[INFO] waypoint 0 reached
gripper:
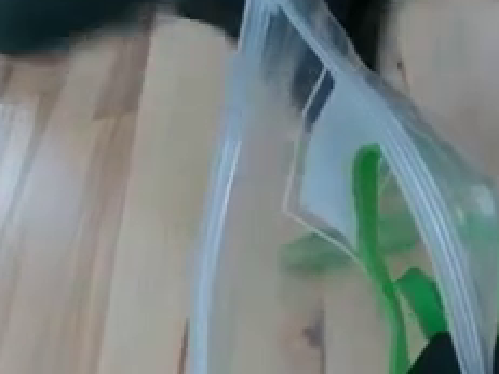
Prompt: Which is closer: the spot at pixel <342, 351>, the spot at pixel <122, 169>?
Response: The spot at pixel <342, 351>, by the look of it.

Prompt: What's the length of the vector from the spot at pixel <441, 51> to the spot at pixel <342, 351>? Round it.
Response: Just about 6 inches.

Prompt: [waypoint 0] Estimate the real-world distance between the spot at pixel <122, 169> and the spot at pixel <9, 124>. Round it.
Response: Just about 3 inches.

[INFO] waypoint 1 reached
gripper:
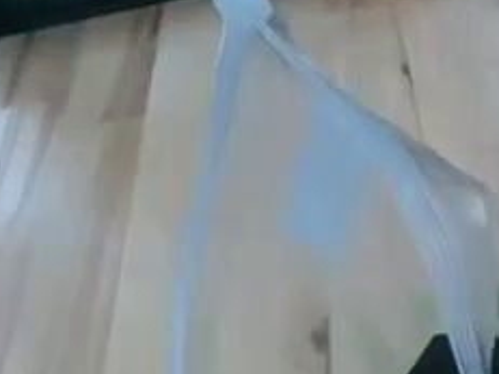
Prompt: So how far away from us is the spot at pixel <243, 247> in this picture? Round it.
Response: Somewhere near 11 inches.

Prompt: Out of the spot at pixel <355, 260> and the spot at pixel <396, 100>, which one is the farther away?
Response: That would be the spot at pixel <396, 100>.

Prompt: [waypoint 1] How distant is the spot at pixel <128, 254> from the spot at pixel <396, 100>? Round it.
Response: Roughly 5 inches in a straight line.

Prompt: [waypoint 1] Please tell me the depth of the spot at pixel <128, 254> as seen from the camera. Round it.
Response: It's about 12 inches away.

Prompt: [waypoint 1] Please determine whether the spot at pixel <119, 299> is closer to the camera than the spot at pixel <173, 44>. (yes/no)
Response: yes

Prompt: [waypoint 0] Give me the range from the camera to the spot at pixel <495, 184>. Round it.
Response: 10 inches.

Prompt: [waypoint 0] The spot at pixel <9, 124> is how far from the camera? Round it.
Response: The spot at pixel <9, 124> sits about 15 inches away.

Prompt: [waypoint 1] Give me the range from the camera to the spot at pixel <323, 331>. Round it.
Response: Roughly 10 inches.

